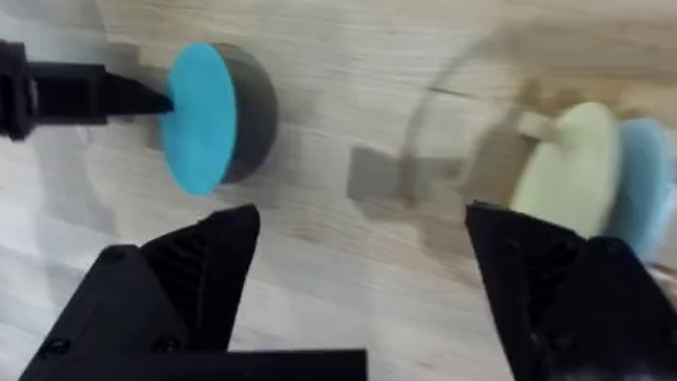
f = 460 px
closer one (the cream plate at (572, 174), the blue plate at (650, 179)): blue plate
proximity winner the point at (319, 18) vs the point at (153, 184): point at (319, 18)
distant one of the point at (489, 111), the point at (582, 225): point at (489, 111)
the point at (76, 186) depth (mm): 444
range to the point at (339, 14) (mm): 331
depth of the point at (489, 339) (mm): 338
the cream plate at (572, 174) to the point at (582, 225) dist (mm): 36
